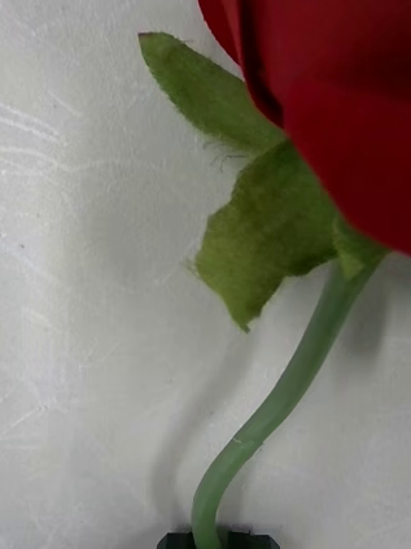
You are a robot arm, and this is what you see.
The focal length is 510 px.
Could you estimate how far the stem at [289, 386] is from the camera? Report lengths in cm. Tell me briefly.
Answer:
The camera sees the stem at [289, 386] at a depth of 9.6 centimeters.
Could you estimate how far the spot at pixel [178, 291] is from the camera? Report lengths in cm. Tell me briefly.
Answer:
The camera sees the spot at pixel [178, 291] at a depth of 9.3 centimeters.
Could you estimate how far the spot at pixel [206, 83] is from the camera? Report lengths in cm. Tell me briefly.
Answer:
The camera sees the spot at pixel [206, 83] at a depth of 8.6 centimeters.
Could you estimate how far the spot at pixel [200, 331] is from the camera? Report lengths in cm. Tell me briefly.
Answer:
The camera sees the spot at pixel [200, 331] at a depth of 9.4 centimeters.
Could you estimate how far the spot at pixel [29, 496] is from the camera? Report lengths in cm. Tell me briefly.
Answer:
The camera sees the spot at pixel [29, 496] at a depth of 9.8 centimeters.
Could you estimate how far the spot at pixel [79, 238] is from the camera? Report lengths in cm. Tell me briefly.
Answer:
The camera sees the spot at pixel [79, 238] at a depth of 9.1 centimeters.
